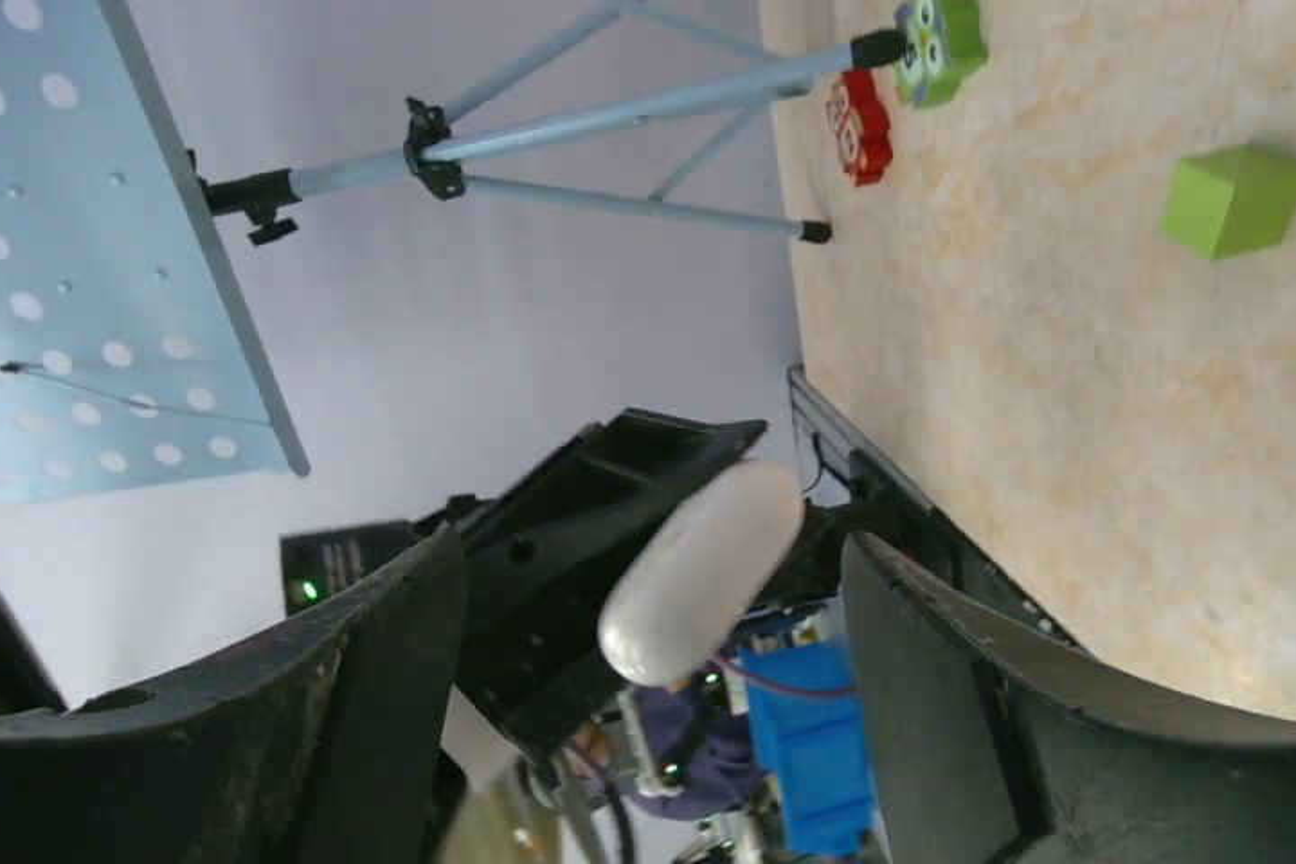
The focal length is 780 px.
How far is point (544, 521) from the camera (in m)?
0.25
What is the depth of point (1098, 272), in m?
0.34
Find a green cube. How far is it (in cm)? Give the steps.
Position in the image: (1235, 188)
Opposite edges: (1209, 259), (1251, 144)
Size in pixels = √((1251 - 1209)² + (259 - 144)²) = 122 px
True size ≈ 3.9 cm
Depth = focal length · true size / size in pixels = 780 · 3.9 / 122 = 24.9 cm
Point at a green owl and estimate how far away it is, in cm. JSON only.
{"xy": [944, 58], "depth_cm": 38.3}
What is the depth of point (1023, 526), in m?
0.46
